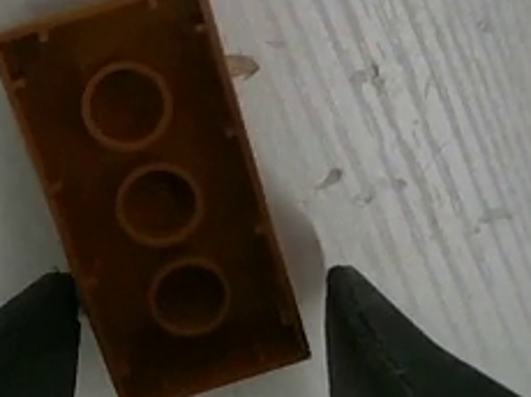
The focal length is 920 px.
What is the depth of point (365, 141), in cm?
15.1
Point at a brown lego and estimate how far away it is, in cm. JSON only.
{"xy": [123, 98], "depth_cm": 13.5}
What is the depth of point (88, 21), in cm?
13.1
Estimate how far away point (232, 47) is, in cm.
14.4
